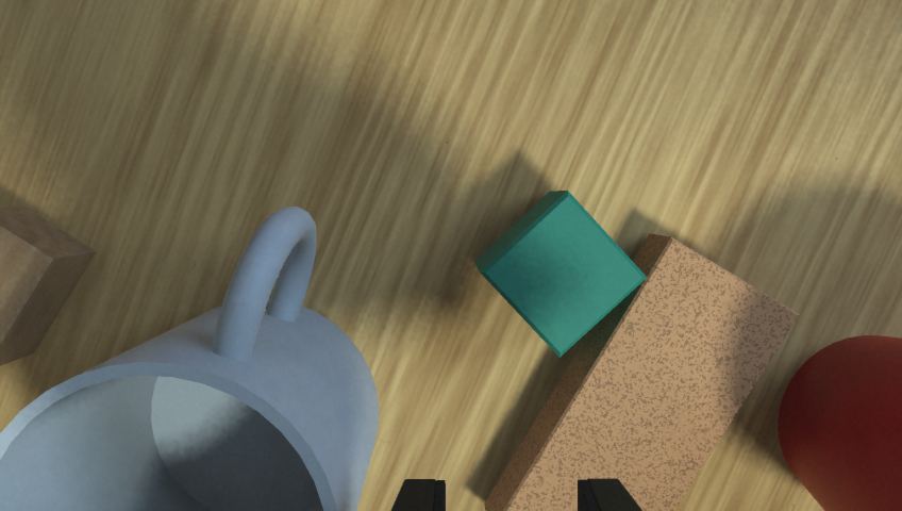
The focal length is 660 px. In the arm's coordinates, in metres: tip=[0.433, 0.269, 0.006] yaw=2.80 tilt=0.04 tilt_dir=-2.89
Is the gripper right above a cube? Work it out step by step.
Cube: at (560, 269)
Where the gripper would land: (485, 388)
Error right in the image ≈ 0.021 m
Error up in the image ≈ 0.047 m
Image right, in the arm's axes = (cos(yaw), sin(yaw)) = (cos(2.80), sin(2.80)) = (-0.942, 0.335)
Image up, in the arm's axes = (-sin(yaw), cos(yaw)) = (-0.335, -0.942)
Move = error right × image right + error up × image up = 0.021 × (-0.942, 0.335) + 0.047 × (-0.335, -0.942) = (-0.036, -0.037) m
Target = tip + move = (0.433, 0.269) + (-0.036, -0.037) = (0.397, 0.232) m
Distance to move = √((-0.036)² + (-0.037)²) = 0.052 m
Lined up (within 0.02 m)? 0.052 ≥ 0.02, so no
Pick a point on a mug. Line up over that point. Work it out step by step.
Mug: at (202, 425)
Where the gripper would land: (485, 388)
Error right in the image ≈ -0.100 m
Error up in the image ≈ -0.011 m
Image right, in the arm's axes = (cos(yaw), sin(yaw)) = (cos(2.80), sin(2.80)) = (-0.942, 0.335)
Image up, in the arm's axes = (-sin(yaw), cos(yaw)) = (-0.335, -0.942)
Move = error right × image right + error up × image up = -0.100 × (-0.942, 0.335) + (-0.011) × (-0.335, -0.942) = (0.098, -0.023) m
Target = tip + move = (0.433, 0.269) + (0.098, -0.023) = (0.531, 0.246) m
Distance to move = √(0.098² + (-0.023)²) = 0.101 m
Already lined up (within 0.02 m)? 0.101 ≥ 0.02, so no
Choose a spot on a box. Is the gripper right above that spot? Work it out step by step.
Box: at (649, 386)
Where the gripper would land: (485, 388)
Error right in the image ≈ 0.052 m
Error up in the image ≈ 0.007 m
Image right, in the arm's axes = (cos(yaw), sin(yaw)) = (cos(2.80), sin(2.80)) = (-0.942, 0.335)
Image up, in the arm's axes = (-sin(yaw), cos(yaw)) = (-0.335, -0.942)
Move = error right × image right + error up × image up = 0.052 × (-0.942, 0.335) + 0.007 × (-0.335, -0.942) = (-0.051, 0.011) m
Target = tip + move = (0.433, 0.269) + (-0.051, 0.011) = (0.382, 0.280) m
Distance to move = √((-0.051)² + 0.011²) = 0.052 m
Lined up (within 0.02 m)? 0.052 ≥ 0.02, so no
